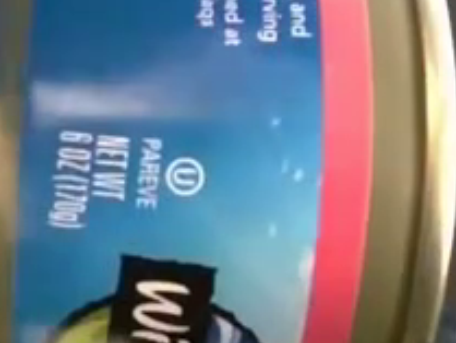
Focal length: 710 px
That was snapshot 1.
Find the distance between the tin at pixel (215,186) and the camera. Approximately 6.4 centimeters
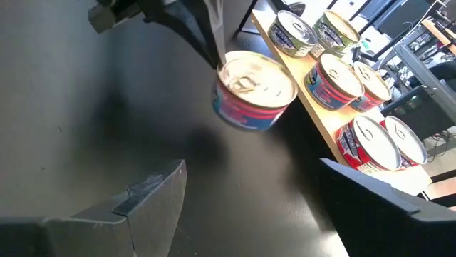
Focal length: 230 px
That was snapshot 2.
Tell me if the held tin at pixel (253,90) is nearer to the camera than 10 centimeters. No
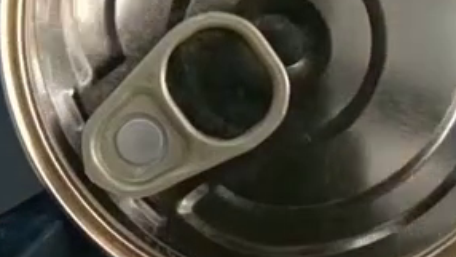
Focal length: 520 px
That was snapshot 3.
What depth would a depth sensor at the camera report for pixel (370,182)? Approximately 8.6 centimeters
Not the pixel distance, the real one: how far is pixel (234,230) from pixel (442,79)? Approximately 4.2 centimeters
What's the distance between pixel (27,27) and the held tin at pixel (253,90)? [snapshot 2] Approximately 26.1 centimeters
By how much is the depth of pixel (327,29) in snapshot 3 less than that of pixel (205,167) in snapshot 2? 17.6 centimeters
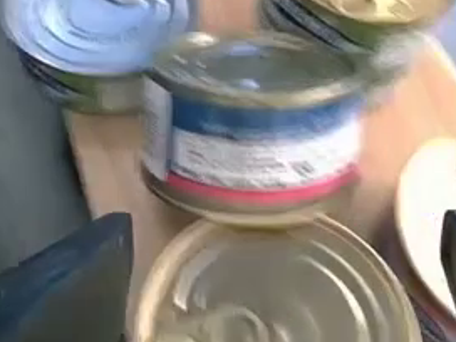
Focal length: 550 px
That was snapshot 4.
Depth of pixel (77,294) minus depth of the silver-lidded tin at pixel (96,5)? Approximately -15.9 centimeters
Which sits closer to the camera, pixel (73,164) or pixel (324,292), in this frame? Pixel (324,292)
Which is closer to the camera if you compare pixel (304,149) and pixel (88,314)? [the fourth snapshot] Pixel (88,314)
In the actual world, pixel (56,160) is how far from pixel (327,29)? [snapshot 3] Approximately 4.8 centimeters
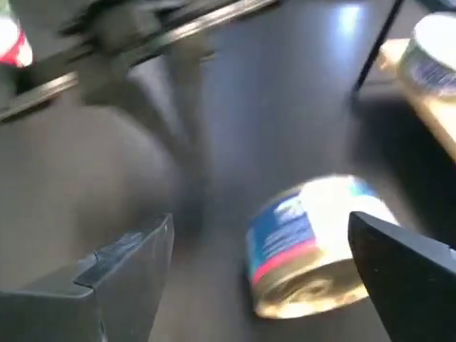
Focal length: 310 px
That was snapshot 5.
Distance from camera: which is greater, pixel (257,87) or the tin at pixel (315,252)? Pixel (257,87)
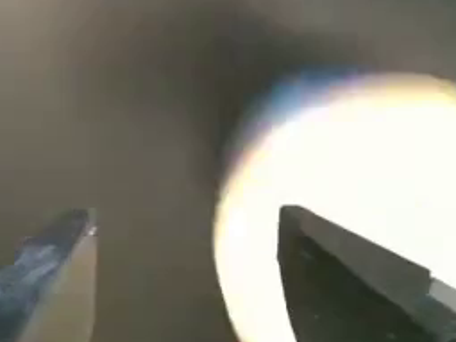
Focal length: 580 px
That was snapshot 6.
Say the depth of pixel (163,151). Approximately 19.7 centimeters
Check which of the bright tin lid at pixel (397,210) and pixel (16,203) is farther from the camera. Pixel (16,203)
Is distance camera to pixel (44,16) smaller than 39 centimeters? Yes
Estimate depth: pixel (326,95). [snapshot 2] Approximately 34.6 centimeters
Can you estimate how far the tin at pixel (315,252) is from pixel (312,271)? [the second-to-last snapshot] Approximately 0.9 centimeters
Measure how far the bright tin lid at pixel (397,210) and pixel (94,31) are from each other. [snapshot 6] Approximately 10.5 centimeters
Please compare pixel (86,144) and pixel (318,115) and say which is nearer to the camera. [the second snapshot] Pixel (86,144)
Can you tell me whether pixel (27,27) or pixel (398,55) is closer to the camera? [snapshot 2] Pixel (27,27)
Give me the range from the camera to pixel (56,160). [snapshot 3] Approximately 8.1 centimeters
